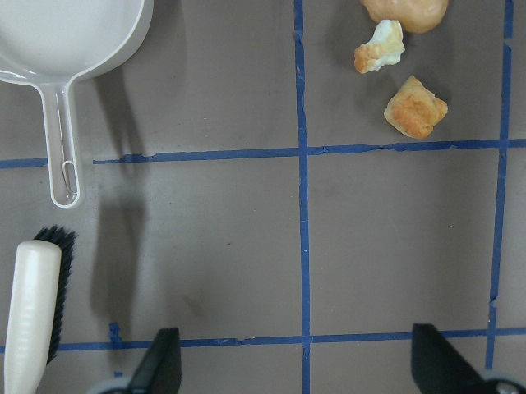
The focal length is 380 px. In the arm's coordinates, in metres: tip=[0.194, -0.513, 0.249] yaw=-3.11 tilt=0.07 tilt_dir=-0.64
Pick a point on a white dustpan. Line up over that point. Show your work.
White dustpan: at (57, 44)
Spot straight below the gripper: (290, 234)
Offset right in the picture ≈ -0.244 m
Offset up in the picture ≈ 0.209 m
Picture right, in the arm's axes = (cos(yaw), sin(yaw)) = (cos(-3.11), sin(-3.11)) = (-1.000, -0.032)
Picture up, in the arm's axes = (-sin(yaw), cos(yaw)) = (0.032, -1.000)
Move = offset right × picture right + offset up × picture up = -0.244 × (-1.000, -0.032) + 0.209 × (0.032, -1.000) = (0.251, -0.201) m
Target = tip + move = (0.194, -0.513) + (0.251, -0.201) = (0.445, -0.714) m
Length of the move = √(0.251² + (-0.201)²) = 0.322 m
Lined up to begin with (within 0.02 m)? 0.322 ≥ 0.02, so no
